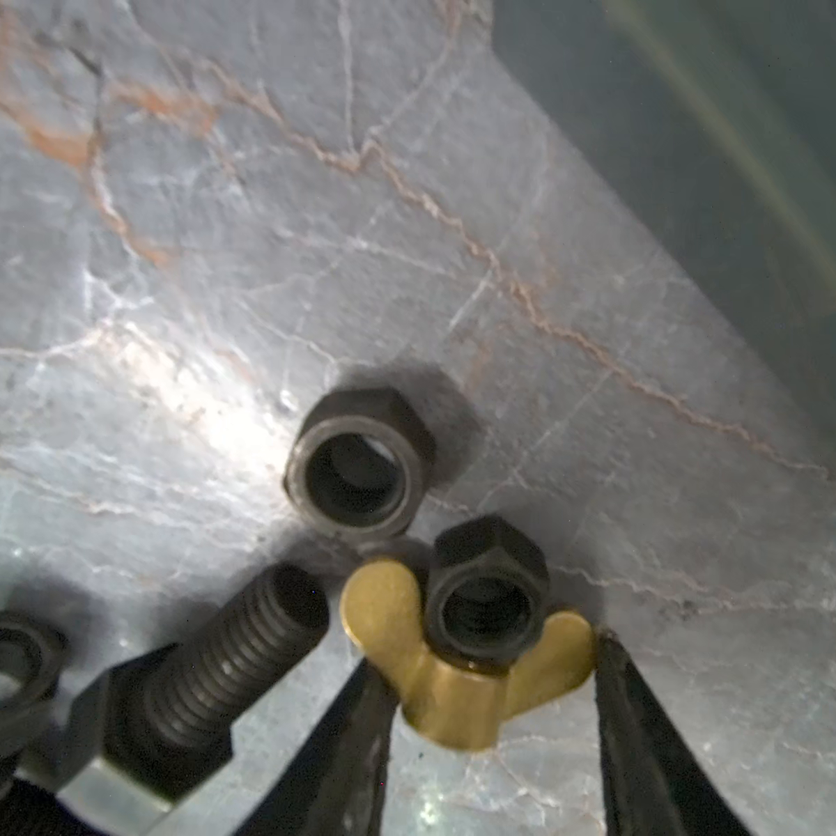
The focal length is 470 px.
how do i move the hand so it points straight at the black nut at pixel 485,607, left/right and up/down -> 0.2 inches left and 0.7 inches up.
Estimate the distance between the fingertips and the brass wing nut at pixel 457,698. -> 0.6 inches.
How far is the black nut at pixel 485,607 from where the picture was taken? -> 3.4 inches.
